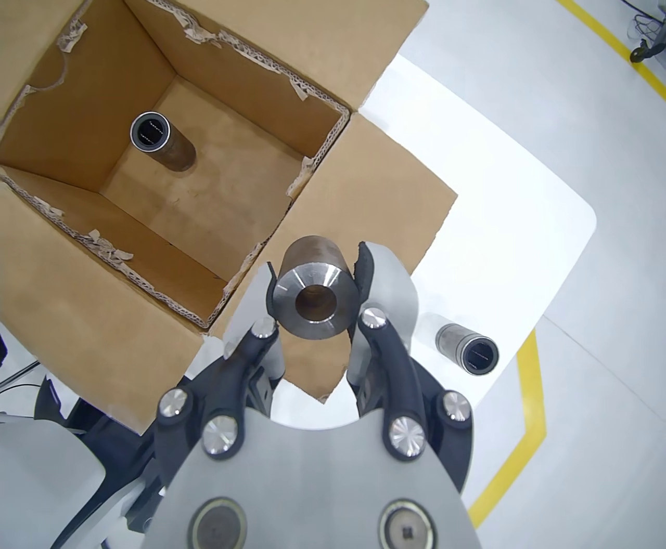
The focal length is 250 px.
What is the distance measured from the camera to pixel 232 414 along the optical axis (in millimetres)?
61

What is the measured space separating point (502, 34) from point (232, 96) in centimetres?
141.7

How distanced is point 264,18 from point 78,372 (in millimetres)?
358

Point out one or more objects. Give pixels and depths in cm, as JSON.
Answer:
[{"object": "short metal tube", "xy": [312, 296], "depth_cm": 10.5}]

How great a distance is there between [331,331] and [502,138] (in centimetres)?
43.9

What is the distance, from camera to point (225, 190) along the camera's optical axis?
0.36 metres

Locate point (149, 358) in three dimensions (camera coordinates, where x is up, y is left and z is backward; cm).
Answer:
(-8.4, 15.3, -21.1)

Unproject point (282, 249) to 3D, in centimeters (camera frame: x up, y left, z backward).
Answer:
(1.2, 3.5, -21.2)

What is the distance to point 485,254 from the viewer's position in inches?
14.43

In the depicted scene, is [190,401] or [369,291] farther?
[369,291]

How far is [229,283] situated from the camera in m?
0.22

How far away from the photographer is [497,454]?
0.96 meters

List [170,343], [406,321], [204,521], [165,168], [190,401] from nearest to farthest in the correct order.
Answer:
1. [204,521]
2. [190,401]
3. [406,321]
4. [170,343]
5. [165,168]

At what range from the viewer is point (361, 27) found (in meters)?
0.20

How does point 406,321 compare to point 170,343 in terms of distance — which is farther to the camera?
point 170,343

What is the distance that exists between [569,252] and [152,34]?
2.175 feet

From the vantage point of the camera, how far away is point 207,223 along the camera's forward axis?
0.36m

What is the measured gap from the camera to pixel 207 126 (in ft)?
1.18
